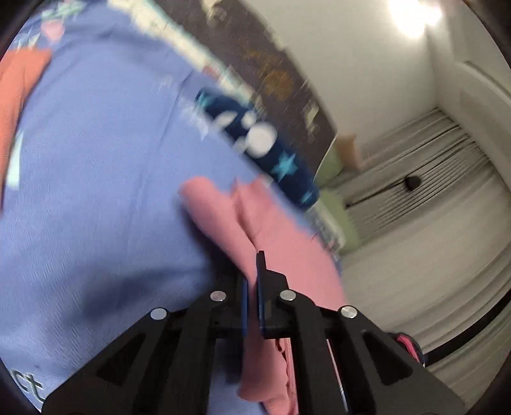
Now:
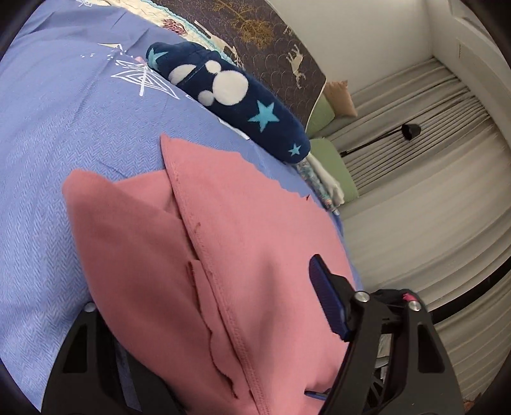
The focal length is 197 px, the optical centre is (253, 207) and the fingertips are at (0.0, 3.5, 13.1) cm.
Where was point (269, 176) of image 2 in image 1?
[287, 215]
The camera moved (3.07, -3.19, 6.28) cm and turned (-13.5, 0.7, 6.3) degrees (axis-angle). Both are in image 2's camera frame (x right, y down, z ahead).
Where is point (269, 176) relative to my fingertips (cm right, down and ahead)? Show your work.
Match in image 1: (287, 215)
Lens distortion: too large to triangulate
Depth ≈ 26.7 cm
Right of the camera = (x − centre x) × depth ÷ focal length = (269 − 253) × 26.7 ÷ 197 = 2.2 cm
Down from the camera = (y − centre y) × depth ÷ focal length = (176 − 207) × 26.7 ÷ 197 = -4.2 cm
From the fingertips = (right, down, depth) − fingertips = (2.2, -4.2, 26.7) − (0.0, 3.5, 13.1) = (2.2, -7.7, 13.6) cm
Between the fingers? no
